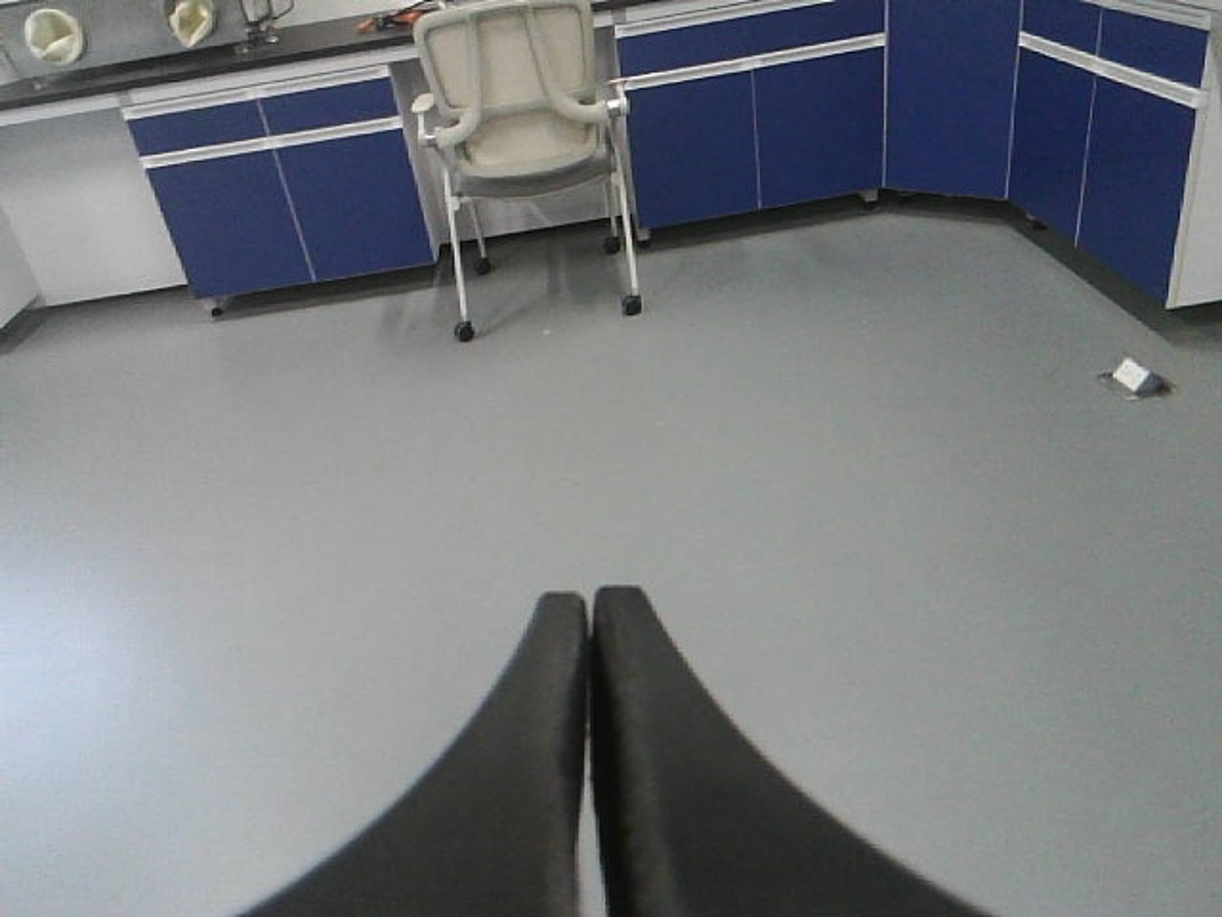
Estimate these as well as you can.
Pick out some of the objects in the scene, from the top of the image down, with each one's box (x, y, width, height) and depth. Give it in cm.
- beige rolling chair: [412, 0, 230, 342]; 231.2 cm
- blue cabinet: [886, 0, 136, 199]; 262.6 cm
- small white object: [25, 8, 61, 59]; 263.2 cm
- blue cabinet: [1010, 50, 86, 189]; 233.9 cm
- blue cabinet: [756, 50, 128, 156]; 282.8 cm
- blue cabinet: [124, 67, 309, 231]; 277.9 cm
- blue cabinet: [630, 73, 128, 154]; 283.4 cm
- blue cabinet: [1079, 78, 116, 222]; 202.0 cm
- small white object: [1107, 355, 62, 42]; 192.0 cm

